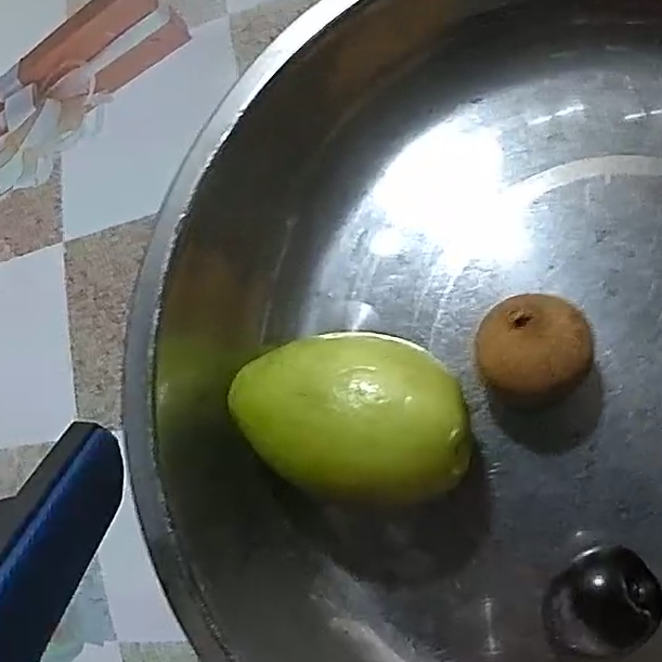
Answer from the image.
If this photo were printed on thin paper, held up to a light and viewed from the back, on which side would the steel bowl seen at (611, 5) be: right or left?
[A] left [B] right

[A]

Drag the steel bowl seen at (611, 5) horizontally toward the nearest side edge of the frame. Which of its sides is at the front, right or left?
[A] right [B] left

[A]

